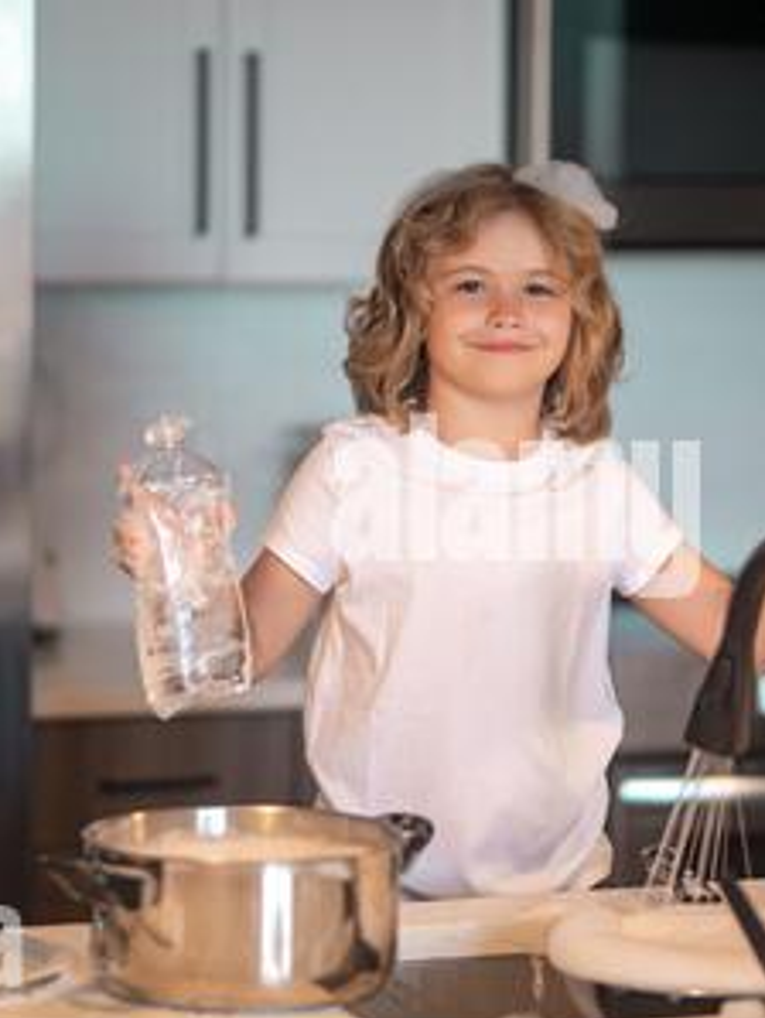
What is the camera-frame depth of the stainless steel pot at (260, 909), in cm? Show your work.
Opposite edges: (43, 860), (417, 858)
Physical size across the line of sight: about 21.4 cm
Size in the image = sqrt((417 - 43)^2 + (860 - 858)^2) = 374 px
Focal length: about 2680 px
Depth = focal length * physical size / size in the image = 2680 * 21.4 / 374 = 153.3 cm
